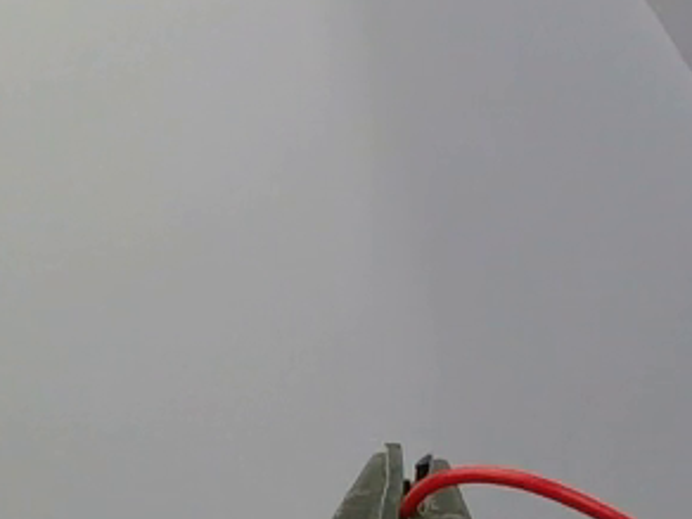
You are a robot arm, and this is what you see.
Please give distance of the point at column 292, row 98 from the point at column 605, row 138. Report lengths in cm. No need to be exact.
About 23 cm apart.
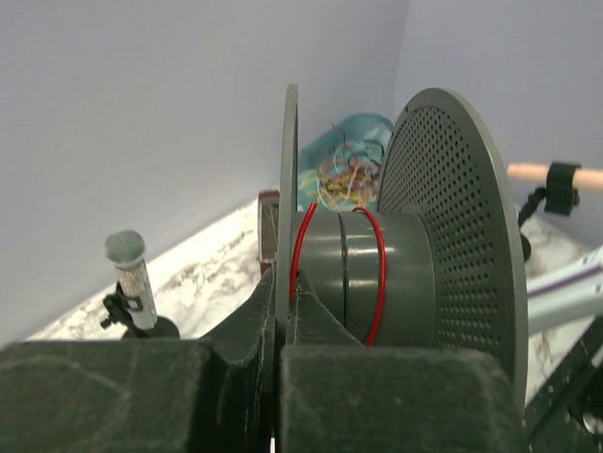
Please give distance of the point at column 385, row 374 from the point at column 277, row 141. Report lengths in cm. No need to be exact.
About 89 cm apart.
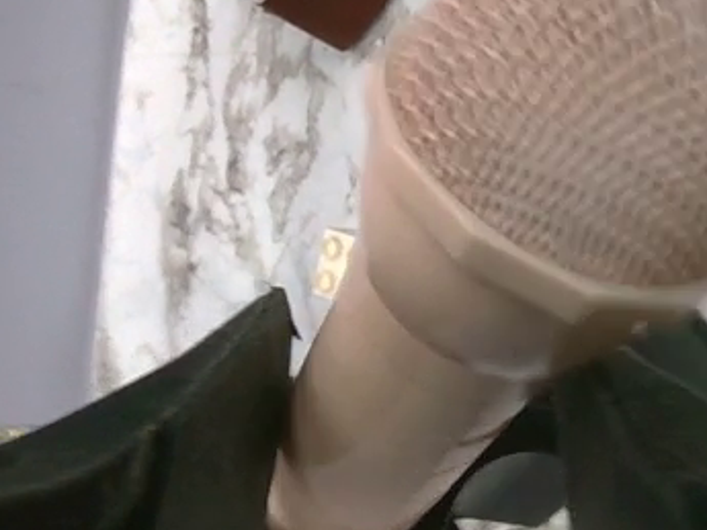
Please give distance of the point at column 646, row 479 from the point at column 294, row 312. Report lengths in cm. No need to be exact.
About 42 cm apart.
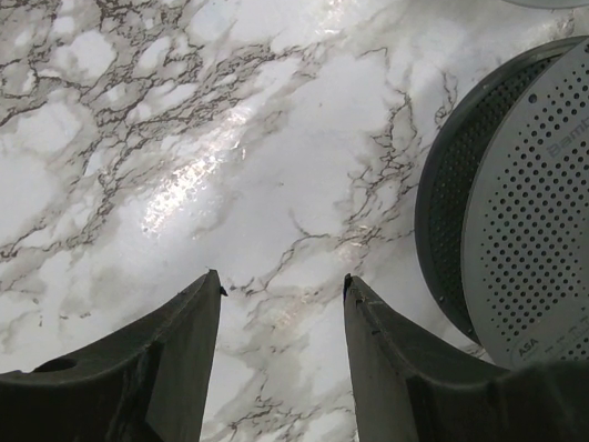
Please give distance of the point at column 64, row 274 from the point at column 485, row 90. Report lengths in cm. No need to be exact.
About 26 cm apart.
